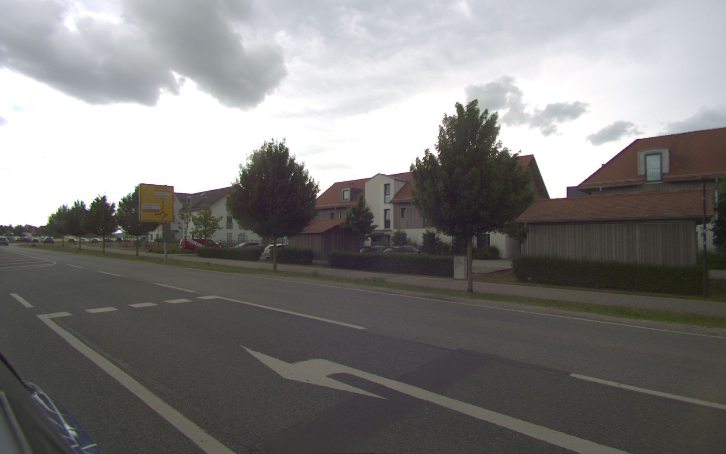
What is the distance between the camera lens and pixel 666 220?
15.1 metres

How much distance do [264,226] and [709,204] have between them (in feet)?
64.9

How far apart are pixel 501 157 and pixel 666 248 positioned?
8.29m

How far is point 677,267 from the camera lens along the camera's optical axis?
14.2 meters

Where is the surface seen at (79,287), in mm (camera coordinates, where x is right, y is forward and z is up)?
(-8188, 11135, -1769)

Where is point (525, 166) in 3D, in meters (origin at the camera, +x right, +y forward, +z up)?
(6.03, 13.52, 2.07)

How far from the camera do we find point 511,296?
14.2 meters

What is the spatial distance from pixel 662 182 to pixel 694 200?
45.3ft

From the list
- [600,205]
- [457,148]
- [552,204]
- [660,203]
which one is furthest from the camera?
[552,204]

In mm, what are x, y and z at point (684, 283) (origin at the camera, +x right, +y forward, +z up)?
(12125, 13977, -2086)

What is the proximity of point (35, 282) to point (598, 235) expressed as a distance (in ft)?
71.0

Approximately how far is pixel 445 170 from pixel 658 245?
10019mm

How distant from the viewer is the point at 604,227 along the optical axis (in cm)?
1648

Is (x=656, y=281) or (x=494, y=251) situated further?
(x=494, y=251)

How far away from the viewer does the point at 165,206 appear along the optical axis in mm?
29653

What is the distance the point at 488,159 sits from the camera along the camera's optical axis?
1210 centimetres

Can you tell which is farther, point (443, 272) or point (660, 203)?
point (443, 272)

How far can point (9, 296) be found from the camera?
9.30 meters

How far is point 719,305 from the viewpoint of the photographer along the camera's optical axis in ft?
39.4

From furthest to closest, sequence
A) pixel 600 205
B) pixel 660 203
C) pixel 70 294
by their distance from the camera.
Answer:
pixel 600 205 → pixel 660 203 → pixel 70 294

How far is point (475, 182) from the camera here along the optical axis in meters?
12.4

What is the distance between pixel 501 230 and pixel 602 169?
2362cm

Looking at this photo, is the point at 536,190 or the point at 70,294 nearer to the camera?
the point at 70,294
